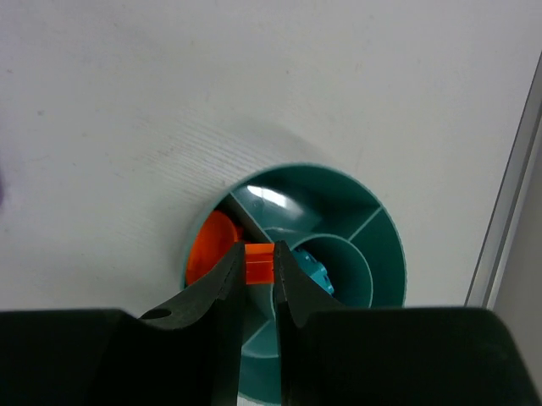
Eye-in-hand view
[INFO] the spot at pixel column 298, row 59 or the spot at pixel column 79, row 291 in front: The spot at pixel column 79, row 291
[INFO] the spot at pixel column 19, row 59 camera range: 243 mm
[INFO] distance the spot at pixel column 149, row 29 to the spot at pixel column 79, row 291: 215 mm
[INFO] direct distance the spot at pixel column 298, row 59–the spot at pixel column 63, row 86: 198 mm
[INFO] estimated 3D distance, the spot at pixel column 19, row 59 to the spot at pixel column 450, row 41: 414 mm
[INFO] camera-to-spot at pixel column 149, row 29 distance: 272 mm
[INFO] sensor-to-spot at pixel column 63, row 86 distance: 251 mm
